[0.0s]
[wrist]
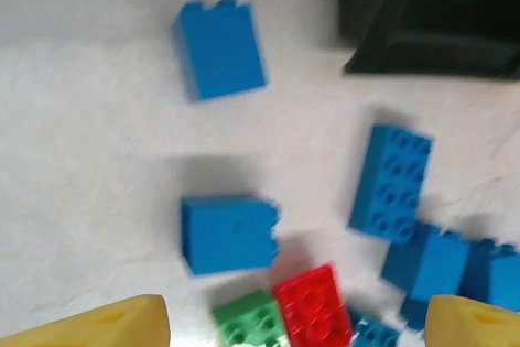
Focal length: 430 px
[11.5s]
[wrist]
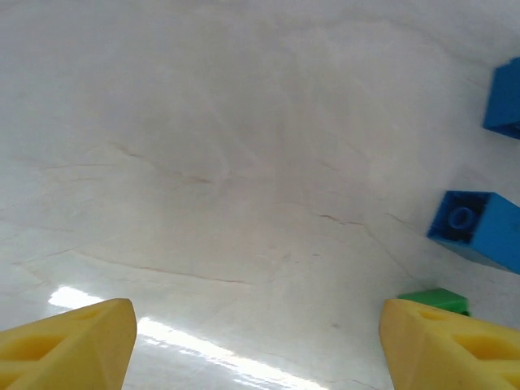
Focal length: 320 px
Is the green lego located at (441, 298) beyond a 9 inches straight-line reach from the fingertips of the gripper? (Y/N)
N
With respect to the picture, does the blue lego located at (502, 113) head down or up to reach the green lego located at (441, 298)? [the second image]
Down
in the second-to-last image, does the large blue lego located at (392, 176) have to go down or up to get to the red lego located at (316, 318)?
Down
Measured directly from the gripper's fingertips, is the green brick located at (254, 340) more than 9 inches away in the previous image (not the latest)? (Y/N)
N
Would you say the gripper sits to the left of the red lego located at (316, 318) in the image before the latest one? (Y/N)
Y
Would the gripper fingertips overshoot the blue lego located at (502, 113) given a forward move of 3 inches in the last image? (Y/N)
N
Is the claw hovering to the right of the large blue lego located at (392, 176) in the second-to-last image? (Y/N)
N
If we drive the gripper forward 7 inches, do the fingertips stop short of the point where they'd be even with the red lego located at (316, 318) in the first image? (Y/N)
N
